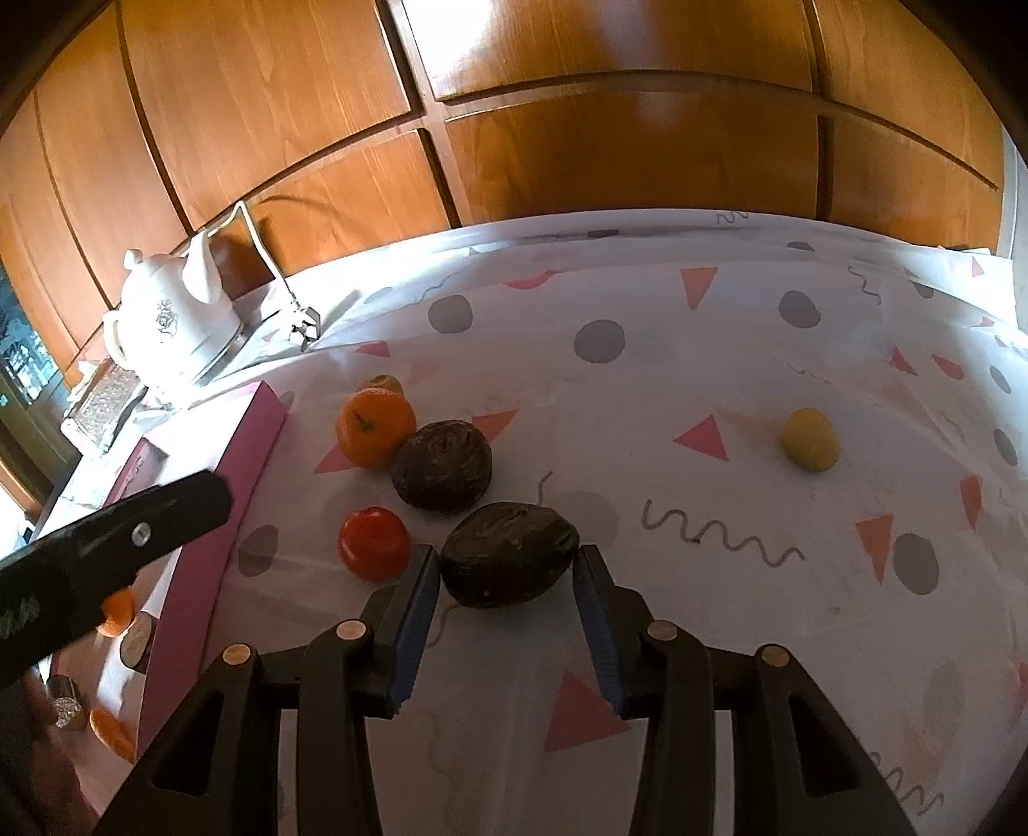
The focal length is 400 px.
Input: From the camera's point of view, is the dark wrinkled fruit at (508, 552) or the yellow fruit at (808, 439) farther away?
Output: the yellow fruit
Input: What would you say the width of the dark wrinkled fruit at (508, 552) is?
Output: about 0.041 metres
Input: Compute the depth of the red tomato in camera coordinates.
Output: about 0.142 metres
